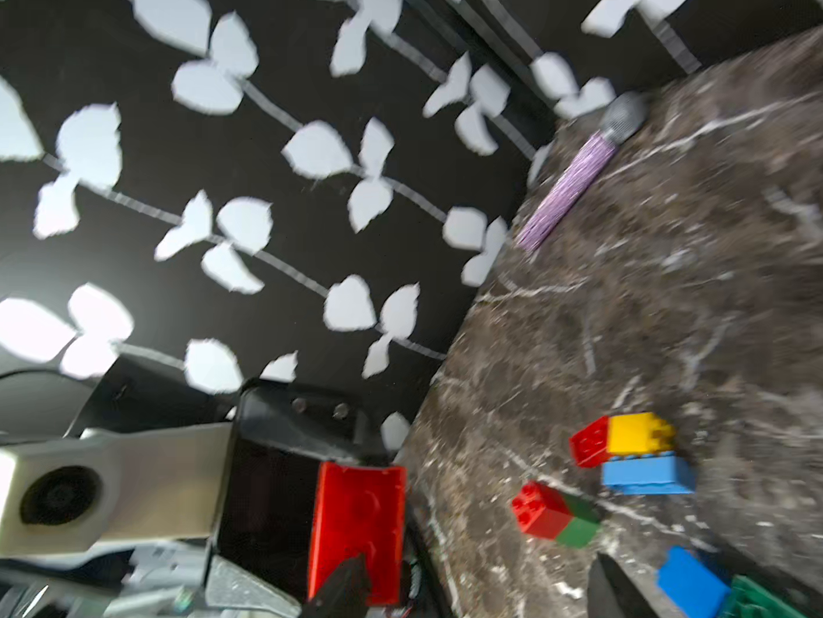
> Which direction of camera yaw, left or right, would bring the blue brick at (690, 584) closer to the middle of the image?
right
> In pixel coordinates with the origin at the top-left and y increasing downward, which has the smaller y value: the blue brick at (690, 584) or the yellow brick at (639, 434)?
the yellow brick
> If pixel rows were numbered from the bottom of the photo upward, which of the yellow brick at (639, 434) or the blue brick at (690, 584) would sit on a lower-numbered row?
the blue brick
